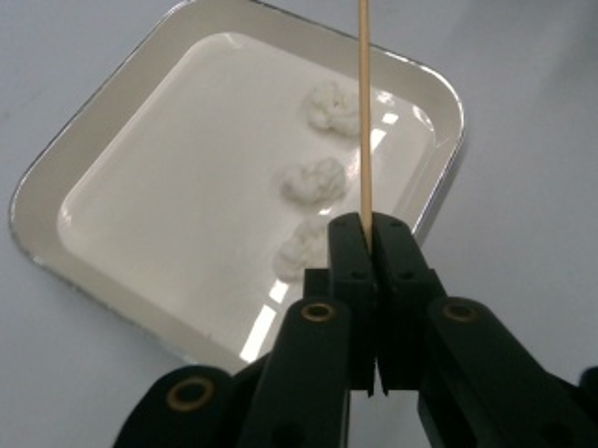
Q1. Guess how far the tray seen at 113,112 is from the lens. Use a full sentence.
A1. In camera coordinates, the tray seen at 113,112 has a depth of 7.5 inches.

Q2. Does pixel 116,187 lie farther from the camera than pixel 292,323?
A2. yes

Q3. Looking at this photo, what's the depth of pixel 40,142? Use a full sentence.
A3. The z-distance from the camera to pixel 40,142 is 7.9 inches.

Q4. How far does the camera sit from pixel 348,43? Use a full sentence.
A4. The distance from the camera to pixel 348,43 is 7.2 inches.

Q5. How far off is pixel 170,40 from whoever took this picture? Use a full sentence.
A5. The camera sees pixel 170,40 at a depth of 7.9 inches.

Q6. Guess how far pixel 213,155 is from the lens. Use a full sentence.
A6. Along the camera's viewing axis, pixel 213,155 is 7.4 inches out.

Q7. Checking: how far is pixel 163,351 from my camera right now? Use a full sentence.
A7. The range from the camera to pixel 163,351 is 6.3 inches.

Q8. Any idea how far pixel 292,323 is from the tray seen at 113,112? Use a full sentence.
A8. Pixel 292,323 and the tray seen at 113,112 sit about 6.4 inches from each other.

